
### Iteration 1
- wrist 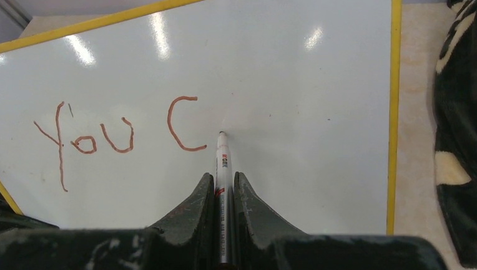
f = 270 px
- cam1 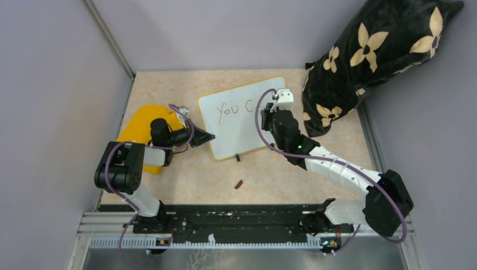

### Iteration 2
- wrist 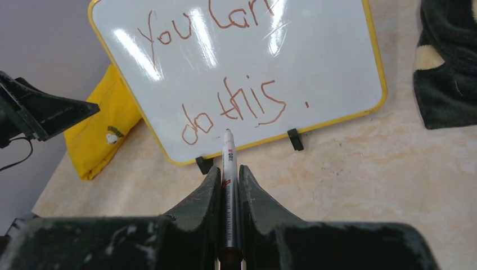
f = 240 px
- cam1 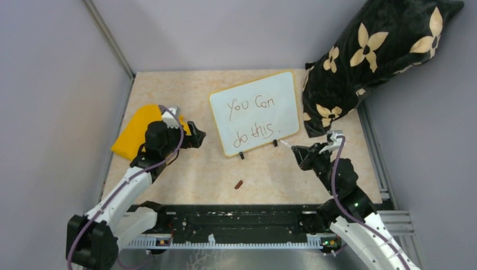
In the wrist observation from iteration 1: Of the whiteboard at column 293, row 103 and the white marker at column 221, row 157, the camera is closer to the white marker.
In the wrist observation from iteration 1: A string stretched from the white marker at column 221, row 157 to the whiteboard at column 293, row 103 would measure 7.8 centimetres.
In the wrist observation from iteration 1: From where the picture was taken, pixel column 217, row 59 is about 19.3 centimetres away.
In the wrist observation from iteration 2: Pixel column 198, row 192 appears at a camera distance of 10.1 centimetres.
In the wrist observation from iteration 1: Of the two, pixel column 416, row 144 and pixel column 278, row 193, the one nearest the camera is pixel column 278, row 193.
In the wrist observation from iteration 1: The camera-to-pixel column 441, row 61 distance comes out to 38.9 centimetres.
